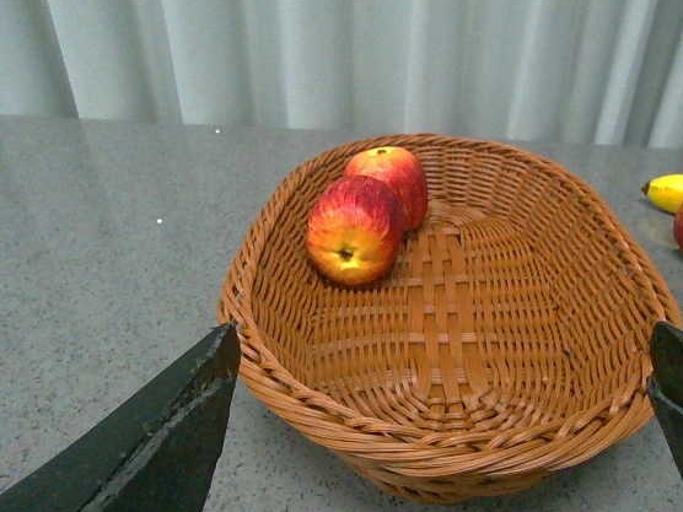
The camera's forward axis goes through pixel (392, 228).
Provide the 3D position vector of the red apple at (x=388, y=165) in the camera's frame, axes x forward, y right, z down, in cm.
37.2, -0.3, -4.8

